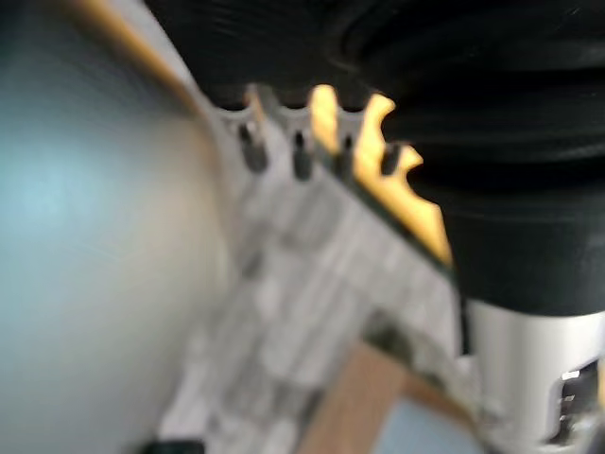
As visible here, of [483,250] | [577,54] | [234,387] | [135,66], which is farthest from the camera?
[234,387]

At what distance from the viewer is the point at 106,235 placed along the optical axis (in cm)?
12.1

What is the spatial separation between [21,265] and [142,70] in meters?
0.096

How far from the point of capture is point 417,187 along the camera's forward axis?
0.070 meters

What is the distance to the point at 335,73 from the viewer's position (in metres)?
0.083

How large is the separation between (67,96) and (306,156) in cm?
10.2

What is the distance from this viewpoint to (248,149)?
0.144m

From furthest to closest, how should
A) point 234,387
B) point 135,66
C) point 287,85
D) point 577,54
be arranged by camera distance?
point 234,387 > point 135,66 > point 287,85 > point 577,54

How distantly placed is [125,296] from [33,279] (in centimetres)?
3.2

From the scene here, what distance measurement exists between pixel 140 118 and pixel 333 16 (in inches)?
4.09

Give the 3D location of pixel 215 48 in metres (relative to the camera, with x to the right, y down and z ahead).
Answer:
(-0.026, -0.051, 0.079)

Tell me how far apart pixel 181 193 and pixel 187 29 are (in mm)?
83

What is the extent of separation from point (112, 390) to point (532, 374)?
0.544ft

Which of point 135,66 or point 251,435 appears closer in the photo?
point 135,66

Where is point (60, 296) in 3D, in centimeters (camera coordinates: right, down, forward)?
(-9.6, 2.4, 11.0)

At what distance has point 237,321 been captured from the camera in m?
0.554

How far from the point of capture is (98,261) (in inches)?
4.70

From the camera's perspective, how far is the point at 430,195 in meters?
0.068

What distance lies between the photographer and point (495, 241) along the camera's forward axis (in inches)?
2.45

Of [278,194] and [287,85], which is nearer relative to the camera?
[287,85]

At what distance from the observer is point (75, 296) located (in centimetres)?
11.5

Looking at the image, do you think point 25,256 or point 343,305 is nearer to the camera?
point 25,256

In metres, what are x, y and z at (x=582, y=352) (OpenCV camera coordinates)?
(0.060, 0.026, 0.063)
